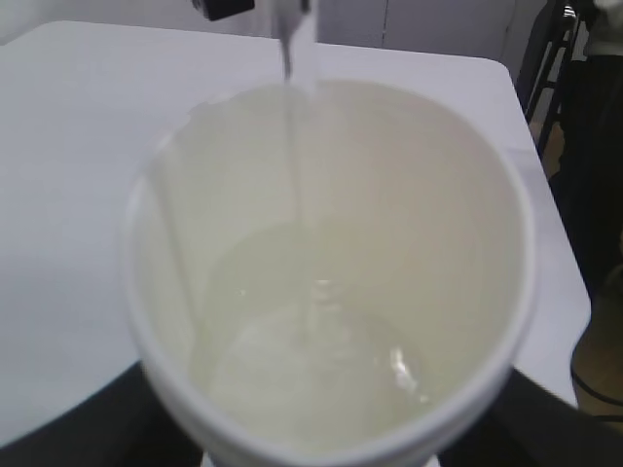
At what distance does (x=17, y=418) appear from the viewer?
22.0 cm

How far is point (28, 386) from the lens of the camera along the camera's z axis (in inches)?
9.14

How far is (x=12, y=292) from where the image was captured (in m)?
0.277

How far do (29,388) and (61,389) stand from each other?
0.051 feet

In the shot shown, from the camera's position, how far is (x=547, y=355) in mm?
252

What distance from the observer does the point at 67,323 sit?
0.858 ft

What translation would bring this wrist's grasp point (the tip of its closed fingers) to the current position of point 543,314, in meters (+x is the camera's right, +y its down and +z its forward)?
(0.129, 0.023, 0.152)

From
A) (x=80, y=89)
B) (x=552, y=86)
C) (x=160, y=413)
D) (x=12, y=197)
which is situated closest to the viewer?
(x=160, y=413)

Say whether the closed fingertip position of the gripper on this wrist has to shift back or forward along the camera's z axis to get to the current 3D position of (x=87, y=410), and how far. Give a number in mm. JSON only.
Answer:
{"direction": "back", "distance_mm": 44}

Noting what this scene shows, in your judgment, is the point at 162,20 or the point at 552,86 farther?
the point at 552,86

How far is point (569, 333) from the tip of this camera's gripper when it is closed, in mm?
201

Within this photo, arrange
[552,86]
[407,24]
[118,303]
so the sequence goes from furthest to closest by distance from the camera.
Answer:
[407,24] → [552,86] → [118,303]

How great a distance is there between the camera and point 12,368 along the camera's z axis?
0.240 metres

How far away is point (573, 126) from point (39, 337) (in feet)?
3.262

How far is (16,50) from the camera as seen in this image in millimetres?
557

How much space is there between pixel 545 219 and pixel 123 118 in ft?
1.192

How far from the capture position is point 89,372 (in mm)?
239

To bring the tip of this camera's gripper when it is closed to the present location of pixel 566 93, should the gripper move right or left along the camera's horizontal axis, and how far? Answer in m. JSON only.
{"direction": "right", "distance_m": 0.540}

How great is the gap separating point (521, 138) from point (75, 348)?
0.381 meters

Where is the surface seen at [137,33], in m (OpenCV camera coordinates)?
(-0.219, -0.232, 0.608)

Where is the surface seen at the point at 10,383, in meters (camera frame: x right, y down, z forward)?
(-0.145, 0.080, 0.233)

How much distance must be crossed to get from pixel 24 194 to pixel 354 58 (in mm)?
377

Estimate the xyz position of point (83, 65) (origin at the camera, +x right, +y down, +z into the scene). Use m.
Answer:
(-0.249, -0.166, 0.528)

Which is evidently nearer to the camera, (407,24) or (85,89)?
(85,89)

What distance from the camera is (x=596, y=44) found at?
3.089ft

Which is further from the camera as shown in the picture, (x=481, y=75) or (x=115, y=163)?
(x=481, y=75)
